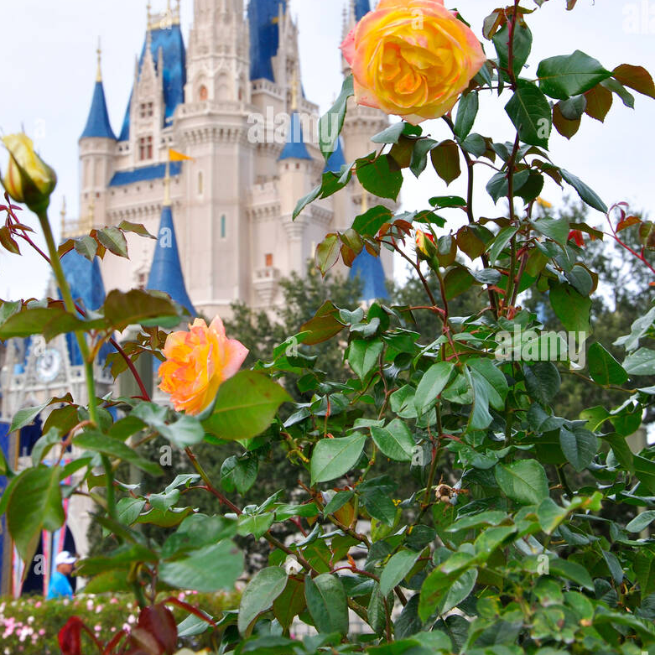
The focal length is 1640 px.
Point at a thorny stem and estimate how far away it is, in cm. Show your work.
Position in the image: (83, 348)
Opposite edges: (45, 210), (116, 516)
Span in pixels = √((116 - 45)² + (516 - 210)²) = 314 px
True span ≈ 20.4 cm
Depth = focal length × true span / span in pixels = 1640 × 20.4 / 314 = 106.5 cm
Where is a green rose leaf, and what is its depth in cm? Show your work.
Position in the image: (35, 506)
Opposite edges: (24, 564), (45, 465)
Span in pixels = √((45 - 24)² + (564 - 465)²) = 101 px
True span ≈ 6.5 cm
Depth = focal length × true span / span in pixels = 1640 × 6.5 / 101 = 105.5 cm
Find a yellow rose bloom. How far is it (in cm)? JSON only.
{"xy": [412, 54], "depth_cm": 109.1}
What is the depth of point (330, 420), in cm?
112.3
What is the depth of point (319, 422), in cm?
111.9
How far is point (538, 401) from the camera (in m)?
1.104
